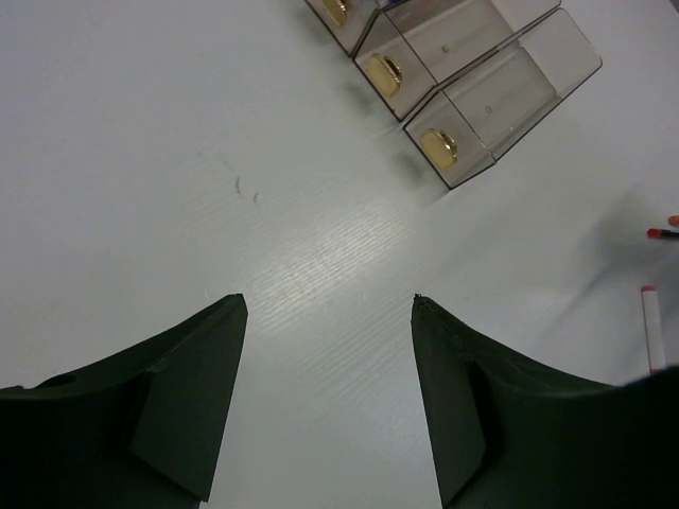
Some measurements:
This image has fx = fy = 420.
To grasp the gold stud at (x=439, y=147), the gripper must open about 2.6 cm.
Between the gold stud at (x=439, y=147) and the pink marker at (x=649, y=296), the nearer to the camera turns out to be the gold stud.
The object referred to as the gold stud at (x=439, y=147) is roughly 3.7 cm long.
